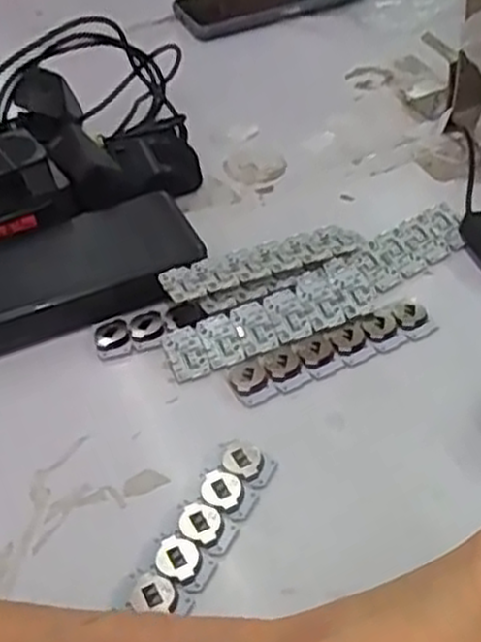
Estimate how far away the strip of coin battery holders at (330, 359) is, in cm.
37.6
